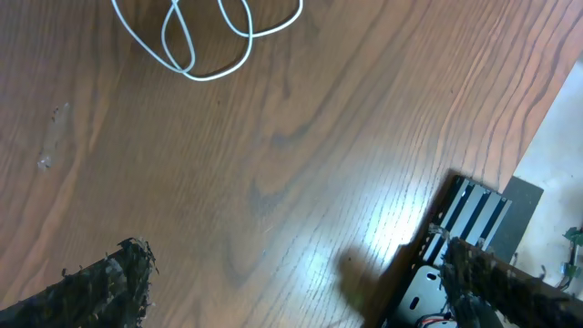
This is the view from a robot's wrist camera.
(1) i need the depth for the point at (389, 188)
No need to be exact.
Solution: 0.34 metres
(2) Under 0.1 metres from the camera, the point at (135, 238)?
Solution: no
(3) What's the length of the vector from the point at (175, 171) to the point at (322, 298)? No need to be exact.
Solution: 0.23 metres
(4) How far away from the viewer does the point at (339, 235) sit? No need to be exact.
Solution: 0.35 metres
(5) please estimate depth for the point at (434, 129)
No need to be exact.
Solution: 0.33 metres
